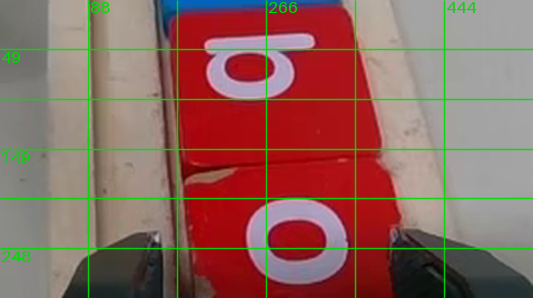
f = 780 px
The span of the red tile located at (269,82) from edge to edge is 3.1cm.
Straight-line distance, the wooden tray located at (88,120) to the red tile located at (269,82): 3.1cm.
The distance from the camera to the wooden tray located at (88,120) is 13.2cm.
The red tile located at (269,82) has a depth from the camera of 12.8cm.
